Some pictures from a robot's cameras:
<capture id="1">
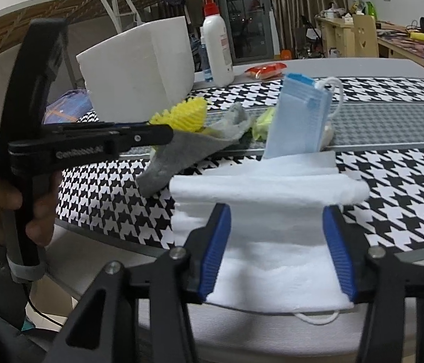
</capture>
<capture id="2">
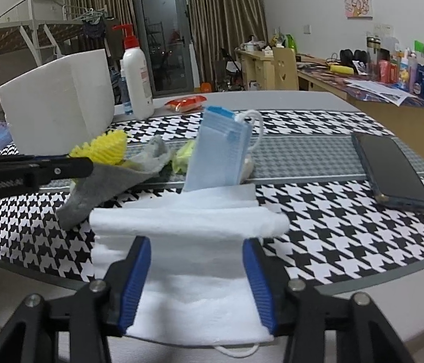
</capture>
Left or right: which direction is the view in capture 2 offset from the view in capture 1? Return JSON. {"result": "right"}
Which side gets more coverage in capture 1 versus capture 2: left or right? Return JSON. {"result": "left"}
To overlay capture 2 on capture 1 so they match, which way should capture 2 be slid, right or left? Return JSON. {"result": "right"}
